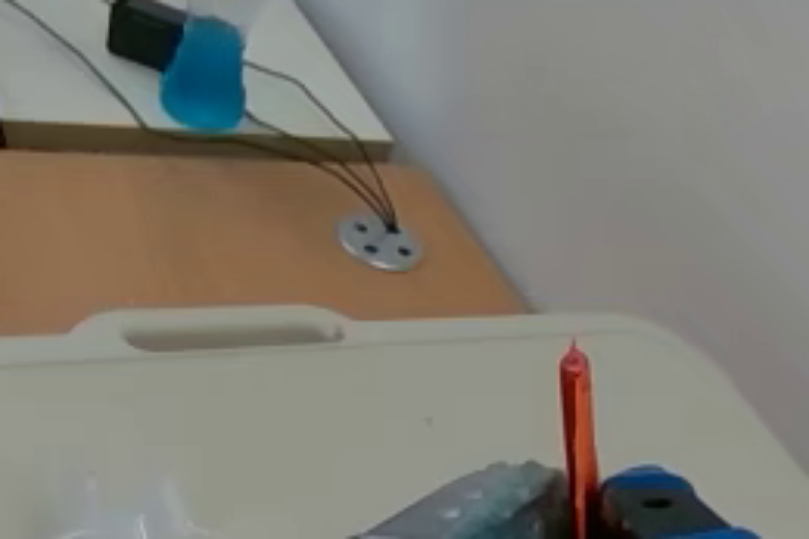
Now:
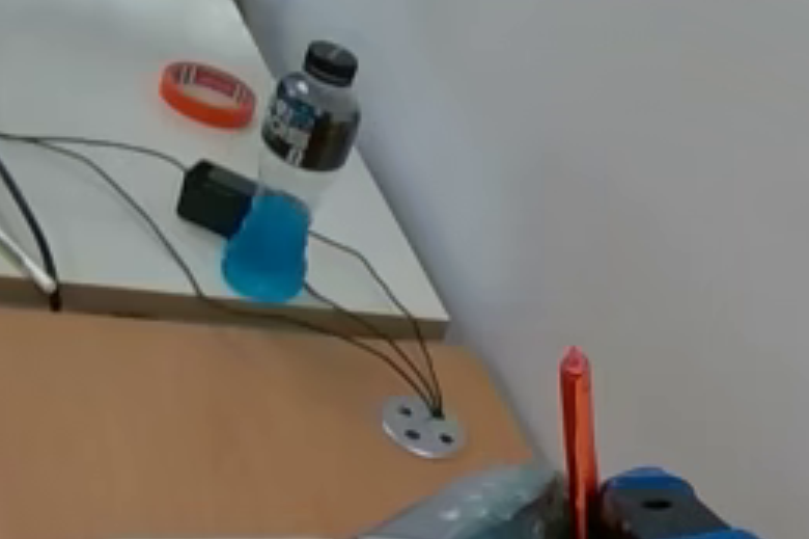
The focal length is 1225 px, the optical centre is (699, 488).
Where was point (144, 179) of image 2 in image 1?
[69, 14]
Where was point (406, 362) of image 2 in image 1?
[356, 181]
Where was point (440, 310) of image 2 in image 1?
[382, 131]
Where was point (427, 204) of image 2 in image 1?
[357, 27]
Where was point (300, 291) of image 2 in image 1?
[242, 119]
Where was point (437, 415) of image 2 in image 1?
[392, 230]
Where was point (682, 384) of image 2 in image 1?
[630, 172]
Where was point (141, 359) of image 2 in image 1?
[95, 190]
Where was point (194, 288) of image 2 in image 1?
[136, 120]
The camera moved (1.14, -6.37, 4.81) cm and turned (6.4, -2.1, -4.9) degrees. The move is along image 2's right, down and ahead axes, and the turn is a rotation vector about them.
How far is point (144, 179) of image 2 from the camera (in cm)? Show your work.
Match in image 1: (69, 14)
Lens distortion: too large to triangulate
Depth: about 108.8 cm
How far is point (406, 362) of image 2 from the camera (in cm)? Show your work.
Match in image 1: (356, 181)
Lens distortion: small
Without the rotation = (356, 181) rotated by (-6.4, 2.1, 4.9) degrees = (432, 300)
Parallax in y = 300 - 362 = -62 px
Pixels from centre = 300 - 488 = -188 px
Depth = (focal length * move down - pixels from centre * move ahead) / parallax = (1225 * (-6.37) - (-188) * 4.81) / (-62) = (-7803.25 - (-904.28)) / (-62) = -6898.97 / (-62) = 111.3 cm
